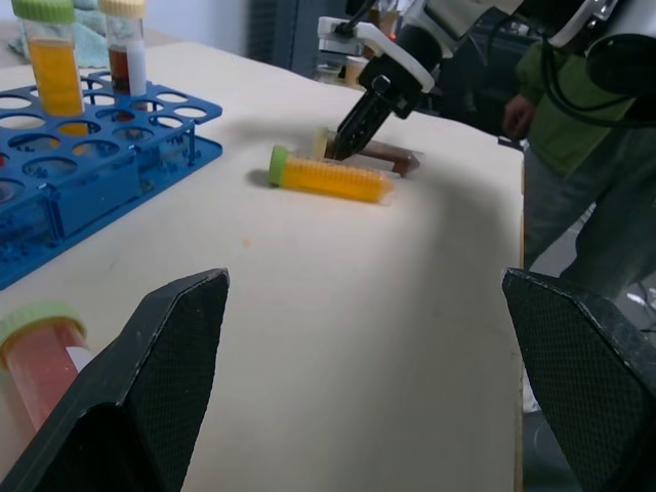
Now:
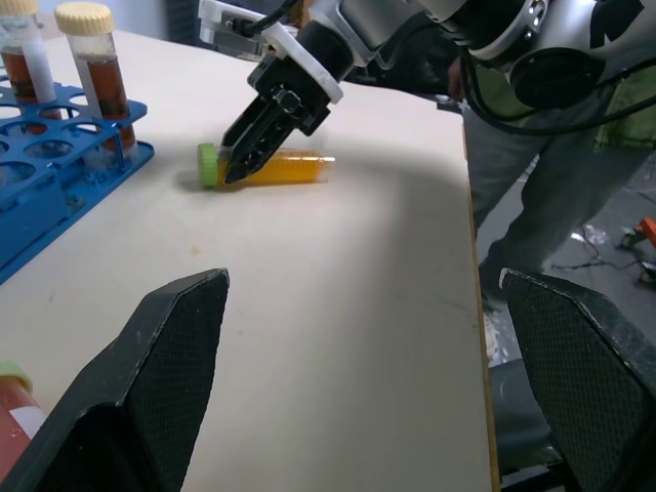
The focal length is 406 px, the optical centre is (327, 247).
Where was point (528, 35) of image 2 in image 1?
moved
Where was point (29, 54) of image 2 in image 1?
[130, 53]
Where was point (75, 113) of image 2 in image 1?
[159, 107]
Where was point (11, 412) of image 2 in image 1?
[67, 349]
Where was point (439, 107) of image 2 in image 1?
[500, 142]
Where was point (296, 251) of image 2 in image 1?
[341, 256]
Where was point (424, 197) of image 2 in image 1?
[476, 224]
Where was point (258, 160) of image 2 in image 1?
moved
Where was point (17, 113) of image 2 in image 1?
[112, 102]
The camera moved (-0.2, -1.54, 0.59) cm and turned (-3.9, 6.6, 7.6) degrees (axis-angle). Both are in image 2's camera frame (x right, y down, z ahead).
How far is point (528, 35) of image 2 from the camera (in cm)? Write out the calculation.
Match in image 1: it moved, so can't triangulate
Depth by eye ≈ 28.2 cm
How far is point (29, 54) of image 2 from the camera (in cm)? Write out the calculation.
Match in image 1: (130, 53)
Lens distortion: small
With the camera's turn undone = (130, 53) rotated by (3.9, -6.6, -7.6) degrees = (31, 37)
Disparity in y = 37 - 54 = -17 px
Pixels from centre = 37 - 247 = -210 px
Depth = (focal length * move down - pixels from centre * move ahead) / disparity = (406 * (-1.54) - (-210) * 0.59) / (-17) = (-625.24 - (-123.9)) / (-17) = -501.34 / (-17) = 29.5 cm
